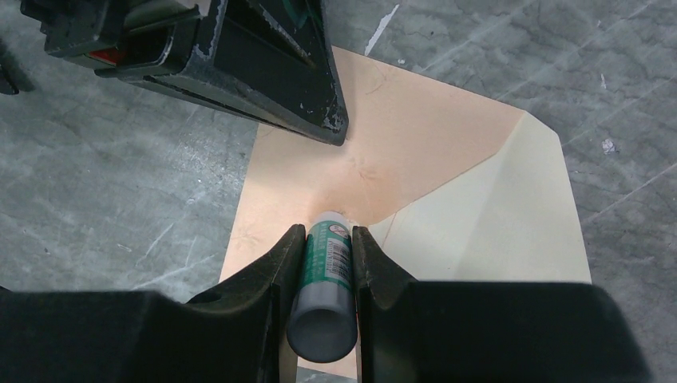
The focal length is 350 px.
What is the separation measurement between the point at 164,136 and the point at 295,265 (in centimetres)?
9.3

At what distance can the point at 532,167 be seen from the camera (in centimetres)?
16.0

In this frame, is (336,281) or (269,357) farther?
(336,281)

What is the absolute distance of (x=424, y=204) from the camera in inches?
6.50

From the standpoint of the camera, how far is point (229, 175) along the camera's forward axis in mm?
162

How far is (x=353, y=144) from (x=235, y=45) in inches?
2.94

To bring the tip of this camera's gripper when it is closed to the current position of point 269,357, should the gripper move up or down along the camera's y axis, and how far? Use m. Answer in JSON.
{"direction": "down", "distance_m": 0.019}

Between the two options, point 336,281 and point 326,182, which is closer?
point 336,281

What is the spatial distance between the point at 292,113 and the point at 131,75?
1.83 inches

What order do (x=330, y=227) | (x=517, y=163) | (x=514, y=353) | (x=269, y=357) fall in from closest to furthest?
1. (x=514, y=353)
2. (x=269, y=357)
3. (x=330, y=227)
4. (x=517, y=163)

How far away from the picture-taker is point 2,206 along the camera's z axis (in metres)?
0.17

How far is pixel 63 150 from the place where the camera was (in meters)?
0.16

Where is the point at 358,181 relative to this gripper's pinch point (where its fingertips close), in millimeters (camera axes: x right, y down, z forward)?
(12, -23, 13)

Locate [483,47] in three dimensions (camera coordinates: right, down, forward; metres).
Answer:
(0.060, -0.061, 0.148)

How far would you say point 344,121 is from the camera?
14.3 cm

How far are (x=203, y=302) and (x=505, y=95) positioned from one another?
14.6 cm

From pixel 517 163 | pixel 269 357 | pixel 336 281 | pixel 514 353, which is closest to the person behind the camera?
pixel 514 353

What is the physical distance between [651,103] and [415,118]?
10.7 cm

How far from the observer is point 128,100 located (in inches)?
6.03

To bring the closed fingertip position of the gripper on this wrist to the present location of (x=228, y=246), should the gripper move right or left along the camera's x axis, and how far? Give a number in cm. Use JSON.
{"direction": "left", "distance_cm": 5.1}

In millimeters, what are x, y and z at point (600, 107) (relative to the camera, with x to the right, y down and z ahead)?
(116, -37, 155)

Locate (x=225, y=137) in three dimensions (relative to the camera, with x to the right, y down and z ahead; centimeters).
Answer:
(-5.4, -2.4, 15.8)

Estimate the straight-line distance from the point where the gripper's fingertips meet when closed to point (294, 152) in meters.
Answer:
0.04

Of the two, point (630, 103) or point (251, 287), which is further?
point (630, 103)

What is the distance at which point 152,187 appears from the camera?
16.3 centimetres

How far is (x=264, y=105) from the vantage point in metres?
0.10

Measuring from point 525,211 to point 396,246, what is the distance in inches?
2.54
